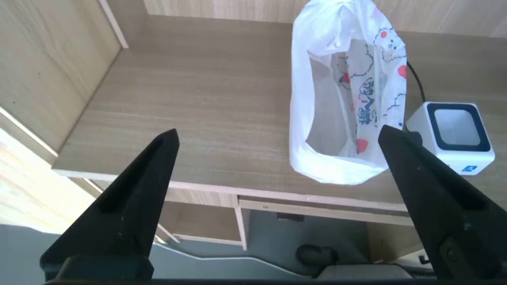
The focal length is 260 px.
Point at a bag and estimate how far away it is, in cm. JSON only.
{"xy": [349, 52], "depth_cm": 54.5}
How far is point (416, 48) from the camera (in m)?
0.624
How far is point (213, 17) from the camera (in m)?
0.673
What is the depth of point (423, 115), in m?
0.439
